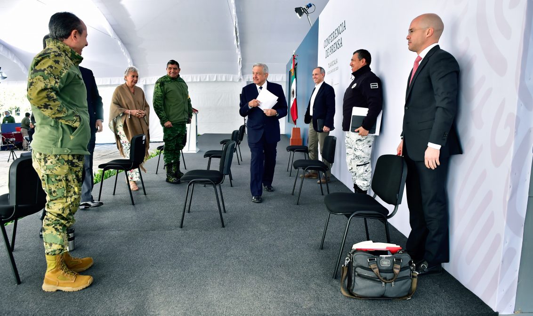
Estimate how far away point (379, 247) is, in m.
1.71
